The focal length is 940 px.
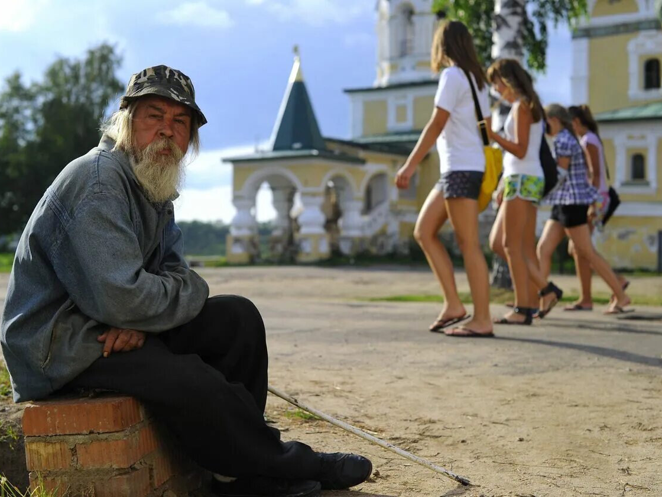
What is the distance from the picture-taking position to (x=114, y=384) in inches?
115

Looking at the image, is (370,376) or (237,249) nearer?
(370,376)

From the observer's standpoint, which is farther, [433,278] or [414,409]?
[433,278]

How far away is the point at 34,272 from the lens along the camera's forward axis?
2985 millimetres

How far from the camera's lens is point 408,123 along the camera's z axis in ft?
125

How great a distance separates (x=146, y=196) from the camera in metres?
3.19

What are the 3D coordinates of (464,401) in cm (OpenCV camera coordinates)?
(64, 73, 450)

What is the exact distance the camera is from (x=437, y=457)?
3.65 meters

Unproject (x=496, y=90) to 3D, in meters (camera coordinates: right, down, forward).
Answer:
(1.40, -1.34, 7.97)

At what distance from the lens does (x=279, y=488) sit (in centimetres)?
312

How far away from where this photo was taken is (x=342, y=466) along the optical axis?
126 inches

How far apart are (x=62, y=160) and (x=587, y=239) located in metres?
45.3

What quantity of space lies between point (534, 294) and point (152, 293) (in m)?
6.02

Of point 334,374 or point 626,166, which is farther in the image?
point 626,166

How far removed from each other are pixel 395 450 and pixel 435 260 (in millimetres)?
3851

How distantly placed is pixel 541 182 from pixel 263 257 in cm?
2204

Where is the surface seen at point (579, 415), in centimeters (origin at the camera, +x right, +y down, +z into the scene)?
(111, 75, 421)

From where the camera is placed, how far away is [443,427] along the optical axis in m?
4.06

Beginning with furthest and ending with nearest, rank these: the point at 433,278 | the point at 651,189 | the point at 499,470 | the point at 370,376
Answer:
the point at 651,189 → the point at 433,278 → the point at 370,376 → the point at 499,470

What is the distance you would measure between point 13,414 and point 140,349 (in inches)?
52.9

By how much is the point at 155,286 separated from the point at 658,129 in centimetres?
2820

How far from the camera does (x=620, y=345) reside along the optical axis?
248 inches

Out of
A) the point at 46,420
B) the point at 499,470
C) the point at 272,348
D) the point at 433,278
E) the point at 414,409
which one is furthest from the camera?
the point at 433,278
